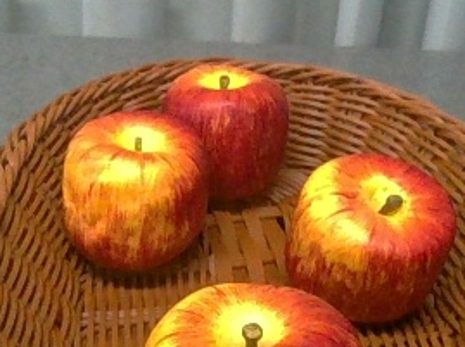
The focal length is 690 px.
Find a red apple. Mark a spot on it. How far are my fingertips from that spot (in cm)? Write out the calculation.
Where the fingertips would meet: pixel (253, 310), depth ≈ 10.2 cm
Red apple: pixel (237, 107), depth ≈ 34.3 cm
Forward = object depth − fingertip depth = 34.3 − 10.2 = 24.1 cm
Right of the fingertips ≈ 1.3 cm
Down from the fingertips ≈ -5.0 cm
Straight-line distance = √(forward² + right² + down²) = √(24.1² + 1.3² + (-5.0)²) = 24.6 cm
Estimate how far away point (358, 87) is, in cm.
39.8
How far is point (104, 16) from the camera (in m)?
0.649
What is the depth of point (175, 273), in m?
0.329
